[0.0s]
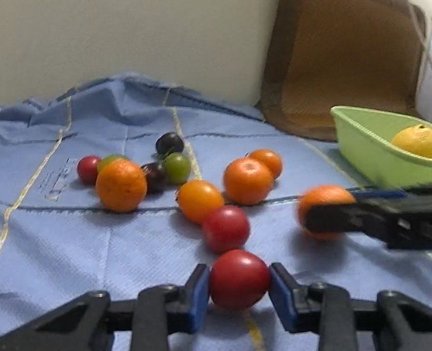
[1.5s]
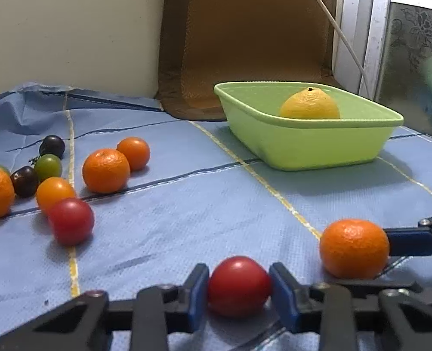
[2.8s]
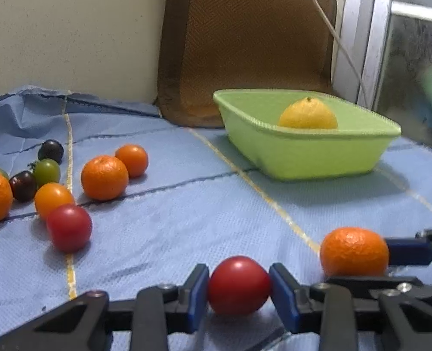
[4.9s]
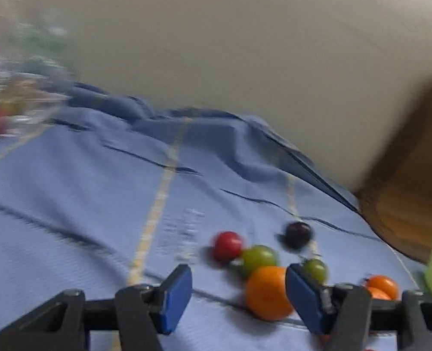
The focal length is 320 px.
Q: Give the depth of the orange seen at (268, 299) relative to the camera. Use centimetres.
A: 19.2 centimetres
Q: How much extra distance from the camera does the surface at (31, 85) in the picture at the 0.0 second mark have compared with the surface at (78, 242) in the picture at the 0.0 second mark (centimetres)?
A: 21.8 centimetres
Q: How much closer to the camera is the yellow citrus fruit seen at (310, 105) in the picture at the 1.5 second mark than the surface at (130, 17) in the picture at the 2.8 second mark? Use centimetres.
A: 13.3 centimetres
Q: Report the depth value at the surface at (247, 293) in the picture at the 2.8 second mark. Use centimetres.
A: 13.3 centimetres
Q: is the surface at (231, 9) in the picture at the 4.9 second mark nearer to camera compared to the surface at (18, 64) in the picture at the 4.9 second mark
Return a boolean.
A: false
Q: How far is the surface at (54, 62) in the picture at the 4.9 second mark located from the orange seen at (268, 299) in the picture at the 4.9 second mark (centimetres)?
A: 32.2 centimetres
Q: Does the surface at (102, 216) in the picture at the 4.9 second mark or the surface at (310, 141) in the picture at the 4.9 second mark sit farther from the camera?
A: the surface at (310, 141) in the picture at the 4.9 second mark
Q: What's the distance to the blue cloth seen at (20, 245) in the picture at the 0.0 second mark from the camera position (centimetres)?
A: 18.5 centimetres
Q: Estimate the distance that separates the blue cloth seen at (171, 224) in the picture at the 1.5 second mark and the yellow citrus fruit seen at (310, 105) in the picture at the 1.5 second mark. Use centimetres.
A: 19.5 centimetres
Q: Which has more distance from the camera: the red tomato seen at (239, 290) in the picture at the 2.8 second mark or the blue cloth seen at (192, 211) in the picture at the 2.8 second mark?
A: the blue cloth
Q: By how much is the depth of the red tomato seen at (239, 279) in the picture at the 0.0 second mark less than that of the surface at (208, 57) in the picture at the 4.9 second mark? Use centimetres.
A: 25.8 centimetres
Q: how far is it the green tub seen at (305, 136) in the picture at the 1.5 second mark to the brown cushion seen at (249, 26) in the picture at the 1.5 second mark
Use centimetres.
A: 35.0 centimetres
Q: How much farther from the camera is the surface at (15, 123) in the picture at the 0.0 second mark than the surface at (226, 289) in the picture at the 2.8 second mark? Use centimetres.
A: 25.9 centimetres
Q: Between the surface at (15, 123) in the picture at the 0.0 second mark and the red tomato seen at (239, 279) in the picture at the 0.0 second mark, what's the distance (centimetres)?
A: 41.3 centimetres
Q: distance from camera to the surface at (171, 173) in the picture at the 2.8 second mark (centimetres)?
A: 30.0 centimetres
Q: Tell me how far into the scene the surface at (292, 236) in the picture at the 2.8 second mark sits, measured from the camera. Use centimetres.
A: 22.0 centimetres
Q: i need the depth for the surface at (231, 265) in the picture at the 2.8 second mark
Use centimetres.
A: 14.0 centimetres
